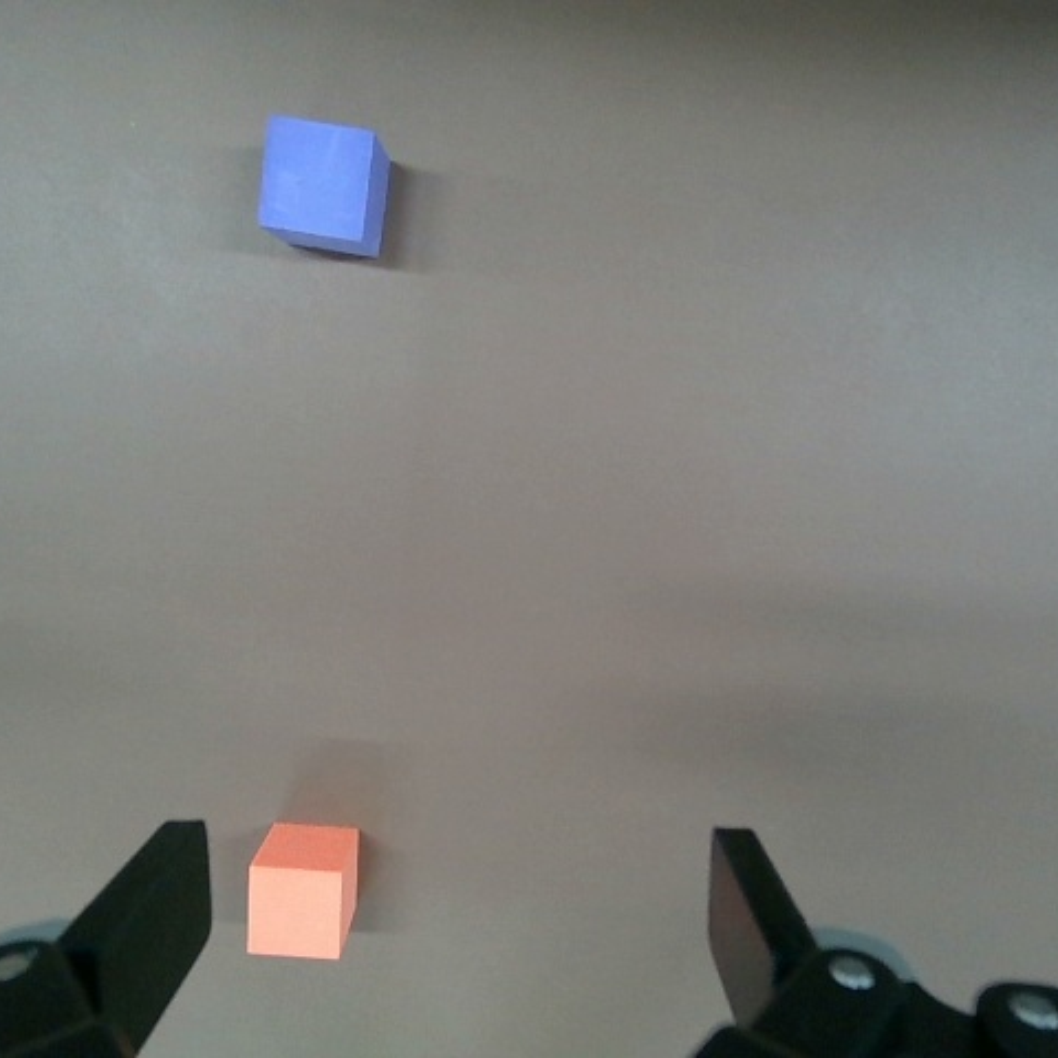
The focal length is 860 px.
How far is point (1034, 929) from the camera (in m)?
0.622
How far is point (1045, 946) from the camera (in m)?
0.624
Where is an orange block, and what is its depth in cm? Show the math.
Location: (305, 865)
Opposite edges: (299, 955), (306, 825)
Apparent span = sqrt((306 - 299)**2 + (955 - 825)**2) = 130 px
Actual span ~ 8.2 cm
Distance = focal length * actual span / apparent span = 860 * 8.2 / 130 = 54.2 cm
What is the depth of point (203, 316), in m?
0.540
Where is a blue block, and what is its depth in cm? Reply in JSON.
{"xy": [325, 170], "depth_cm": 47.2}
